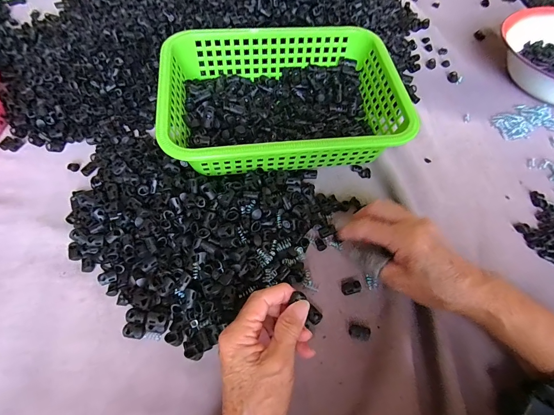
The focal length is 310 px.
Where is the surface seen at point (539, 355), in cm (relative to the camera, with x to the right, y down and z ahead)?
(21.6, 12.2, 24.7)

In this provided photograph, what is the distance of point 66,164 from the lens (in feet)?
1.40

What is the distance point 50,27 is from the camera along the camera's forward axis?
0.61 m

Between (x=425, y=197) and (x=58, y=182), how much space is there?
489mm

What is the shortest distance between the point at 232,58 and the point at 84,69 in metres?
0.25

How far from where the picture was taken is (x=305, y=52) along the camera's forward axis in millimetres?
462

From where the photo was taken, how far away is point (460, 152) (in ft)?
1.51

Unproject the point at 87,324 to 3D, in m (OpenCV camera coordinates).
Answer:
(-0.195, 0.122, 0.311)

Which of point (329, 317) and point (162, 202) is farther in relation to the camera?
point (162, 202)

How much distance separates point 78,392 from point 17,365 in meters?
0.07

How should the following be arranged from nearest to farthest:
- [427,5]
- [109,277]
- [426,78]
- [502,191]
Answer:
[109,277]
[502,191]
[426,78]
[427,5]

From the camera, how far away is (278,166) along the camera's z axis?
0.39 m

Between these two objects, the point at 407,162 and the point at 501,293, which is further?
the point at 407,162

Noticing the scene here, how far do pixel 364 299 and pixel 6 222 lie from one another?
427mm

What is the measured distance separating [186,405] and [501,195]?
1.513ft

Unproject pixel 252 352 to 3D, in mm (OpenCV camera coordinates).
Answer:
(-19, 113, 233)

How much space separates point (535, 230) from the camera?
381mm

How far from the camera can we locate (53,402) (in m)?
0.27

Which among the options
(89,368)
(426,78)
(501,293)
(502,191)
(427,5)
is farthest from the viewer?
(427,5)

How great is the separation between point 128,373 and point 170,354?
0.133 feet

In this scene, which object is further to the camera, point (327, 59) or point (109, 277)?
point (327, 59)

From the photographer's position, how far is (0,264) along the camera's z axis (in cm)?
33.1

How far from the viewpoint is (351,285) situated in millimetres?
329
